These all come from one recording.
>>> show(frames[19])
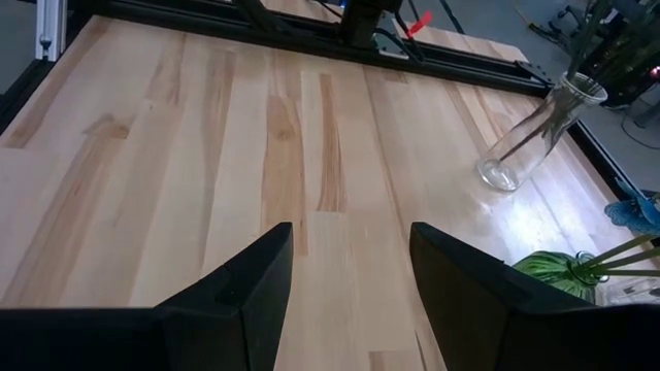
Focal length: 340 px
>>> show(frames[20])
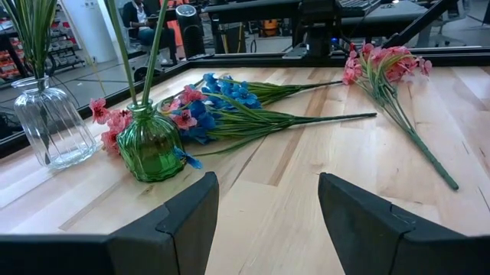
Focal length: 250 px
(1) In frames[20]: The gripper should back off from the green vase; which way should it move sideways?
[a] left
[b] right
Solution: [b] right
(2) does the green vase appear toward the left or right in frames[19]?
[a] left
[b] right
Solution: [b] right
